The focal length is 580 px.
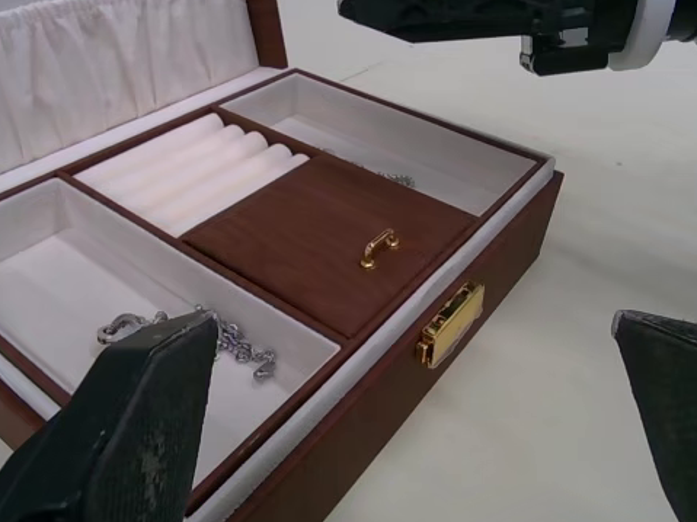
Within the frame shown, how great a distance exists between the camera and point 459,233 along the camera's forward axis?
21.3 centimetres

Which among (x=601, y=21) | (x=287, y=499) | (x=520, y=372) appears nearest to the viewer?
(x=287, y=499)

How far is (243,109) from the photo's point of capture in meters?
0.303

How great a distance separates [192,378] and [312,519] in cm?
10.5

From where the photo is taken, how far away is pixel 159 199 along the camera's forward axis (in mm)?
229

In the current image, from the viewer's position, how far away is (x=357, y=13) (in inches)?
8.16

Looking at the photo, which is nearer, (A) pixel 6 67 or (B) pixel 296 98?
(A) pixel 6 67

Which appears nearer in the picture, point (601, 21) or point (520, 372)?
point (601, 21)

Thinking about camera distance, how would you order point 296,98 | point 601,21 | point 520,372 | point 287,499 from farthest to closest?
point 296,98
point 520,372
point 601,21
point 287,499

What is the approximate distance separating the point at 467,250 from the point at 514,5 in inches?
3.33

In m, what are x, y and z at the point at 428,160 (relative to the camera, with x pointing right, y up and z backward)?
(0.041, 0.052, -0.296)

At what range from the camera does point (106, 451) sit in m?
0.059

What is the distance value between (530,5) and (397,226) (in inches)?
3.44

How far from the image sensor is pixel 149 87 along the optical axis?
28.9cm

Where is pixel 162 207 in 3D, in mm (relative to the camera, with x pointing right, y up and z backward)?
(-72, 21, -225)

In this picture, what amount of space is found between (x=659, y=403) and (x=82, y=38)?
0.269 metres

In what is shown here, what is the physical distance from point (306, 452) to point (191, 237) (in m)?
0.092

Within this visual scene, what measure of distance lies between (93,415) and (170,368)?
1.4 cm

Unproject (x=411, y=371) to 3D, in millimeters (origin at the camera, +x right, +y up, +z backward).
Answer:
(21, -37, -193)

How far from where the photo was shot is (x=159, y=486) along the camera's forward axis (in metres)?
0.072

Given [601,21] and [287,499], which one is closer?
[287,499]

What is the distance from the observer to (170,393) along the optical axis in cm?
7.7

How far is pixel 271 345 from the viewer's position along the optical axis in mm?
190
